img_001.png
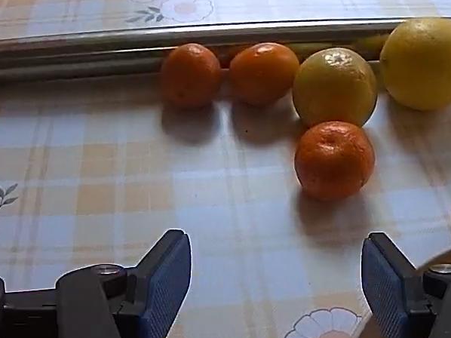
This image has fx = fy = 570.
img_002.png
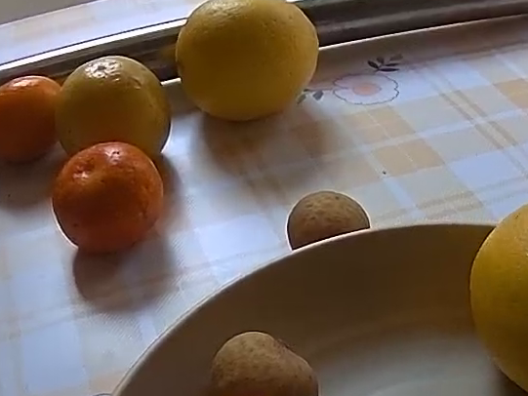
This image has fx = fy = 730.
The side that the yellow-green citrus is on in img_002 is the left.
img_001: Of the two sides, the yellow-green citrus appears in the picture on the right.
